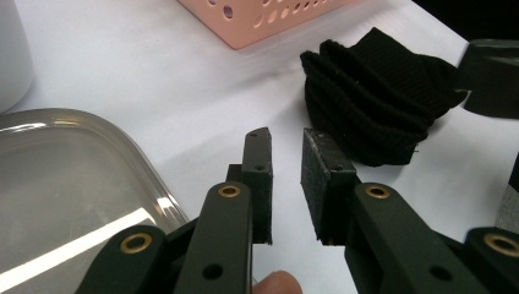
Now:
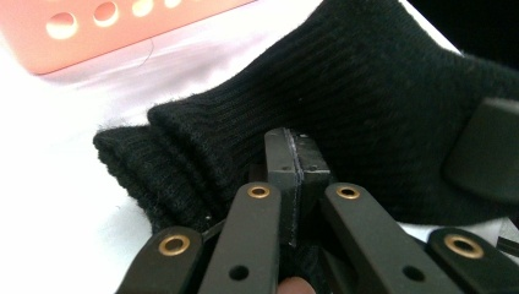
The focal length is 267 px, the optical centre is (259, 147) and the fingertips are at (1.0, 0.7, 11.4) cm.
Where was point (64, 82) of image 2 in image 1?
[245, 54]
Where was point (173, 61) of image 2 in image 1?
[292, 46]
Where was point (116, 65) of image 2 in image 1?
[266, 46]
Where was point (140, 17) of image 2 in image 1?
[282, 19]
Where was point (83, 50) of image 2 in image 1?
[257, 36]
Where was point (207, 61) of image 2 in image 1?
[309, 46]
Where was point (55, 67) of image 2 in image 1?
[243, 46]
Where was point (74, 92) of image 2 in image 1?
[250, 59]
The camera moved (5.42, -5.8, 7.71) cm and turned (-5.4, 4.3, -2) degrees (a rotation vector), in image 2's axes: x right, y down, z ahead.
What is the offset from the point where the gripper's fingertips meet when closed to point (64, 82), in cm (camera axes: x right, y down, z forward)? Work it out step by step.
Match in image 1: (245, 54)
Lens distortion: small
With the camera's turn undone = (245, 54) rotated by (5.4, -4.3, 2) degrees = (228, 23)
Parallax in x = 228 - 64 = 164 px
Pixels from centre = 228 - 259 = -31 px
Depth = (focal length × move right - pixels from centre × move ahead) / parallax = (267 × 5.42 - (-31) × 7.71) / 164 = (1447.14 - (-239.01)) / 164 = 1686.15 / 164 = 10.3 cm
Right of the camera = (x - centre x) × depth / focal length = (64 - 259) × 10.3 / 267 = -7.5 cm
Down from the camera = (y - centre y) × depth / focal length = (82 - 147) × 10.3 / 267 = -2.5 cm
Offset = (right, down, depth) - fingertips = (-7.5, -2.5, 10.3) - (1.0, 0.7, 11.4) = (-8.5, -3.2, -1.1) cm
Would the fingertips close on that exact spot? no
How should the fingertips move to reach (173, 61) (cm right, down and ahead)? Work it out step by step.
Match in image 1: (292, 46)
Lens distortion: small
With the camera's turn undone = (292, 46) rotated by (5.4, -4.3, 2) degrees = (277, 18)
Parallax in x = 277 - 173 = 104 px
Pixels from centre = 277 - 259 = 18 px
Depth = (focal length × move right - pixels from centre × move ahead) / parallax = (267 × 5.42 - 18 × 7.71) / 104 = (1447.14 - 138.78) / 104 = 1308.36 / 104 = 12.6 cm
Right of the camera = (x - centre x) × depth / focal length = (173 - 259) × 12.6 / 267 = -4.1 cm
Down from the camera = (y - centre y) × depth / focal length = (61 - 147) × 12.6 / 267 = -4.1 cm
Offset = (right, down, depth) - fingertips = (-4.1, -4.1, 12.6) - (1.0, 0.7, 11.4) = (-5.1, -4.8, 1.2) cm
Would the fingertips close on that exact spot? no
